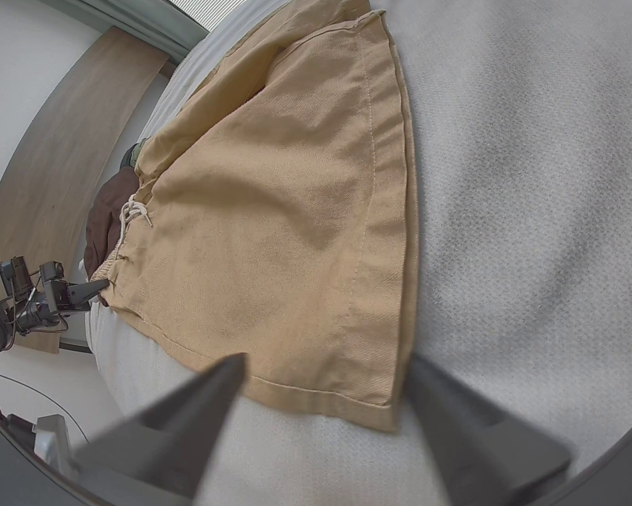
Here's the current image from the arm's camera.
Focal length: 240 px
[request] Is the spot at [488, 278] at a shallower depth than the spot at [389, 126]? Write 1 for yes and 0 for no.
[reply] 1
[request] Can you tell me which is farther away, the spot at [412, 271] or the spot at [178, 33]? Answer in a sentence.
[reply] I'd go with the spot at [178, 33].
[request] Is it the spot at [419, 206] or the spot at [334, 186] that's closer to the camera? Answer in a sentence.
[reply] The spot at [419, 206] is the nearer one.
[request] How distant is the spot at [343, 231] from the spot at [488, 278]? Measure in centimeters. Tell me briefly.
[reply] ~6.5 centimeters
[request] Say the depth of the spot at [343, 231]. Measure in centimeters. Answer in a sentence.
[reply] It's roughly 11.3 centimeters from the lens.
[request] Based on this photo, what's the distance between the spot at [334, 186] and the spot at [389, 126]? Measure in centimeters. Answer in a sentence.
[reply] They're about 4.2 centimeters apart.
[request] Quick check: how far is the spot at [178, 33] from the spot at [412, 271]? Measure in centimeters. Tell me briefly.
[reply] Close to 150.6 centimeters.
